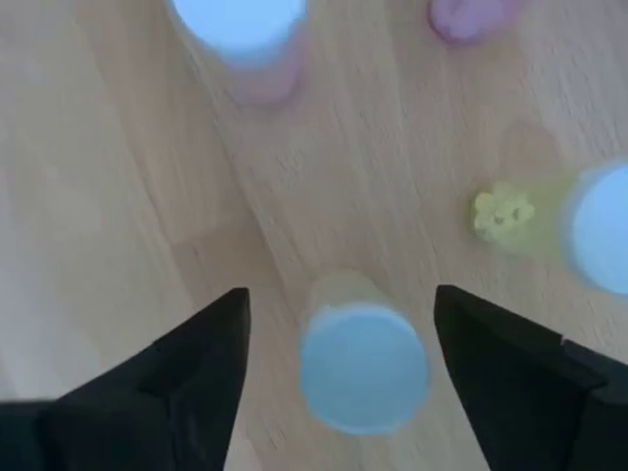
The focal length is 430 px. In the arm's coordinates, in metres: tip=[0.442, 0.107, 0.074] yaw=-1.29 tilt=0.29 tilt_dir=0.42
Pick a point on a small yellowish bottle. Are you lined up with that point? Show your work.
Small yellowish bottle: at (363, 360)
Spot straight below the gripper: (349, 308)
Offset right in the image ~ 0.001 m
Offset up in the image ~ -0.006 m
Image right, in the arm's axes = (cos(yaw), sin(yaw)) = (cos(-1.29), sin(-1.29)) = (0.277, -0.961)
Image up, in the arm's axes = (-sin(yaw), cos(yaw)) = (0.961, 0.277)
Move = offset right * image right + offset up * image up = 0.001 * (0.277, -0.961) + (-0.006) * (0.961, 0.277) = (-0.005, -0.003) m
New position = tip + move = (0.442, 0.107) + (-0.005, -0.003) = (0.437, 0.104) m
Distance to move = sqrt((-0.005)**2 + (-0.003)**2) = 0.006 m
Lined up (within 0.02 m)? 0.006 < 0.02, so yes
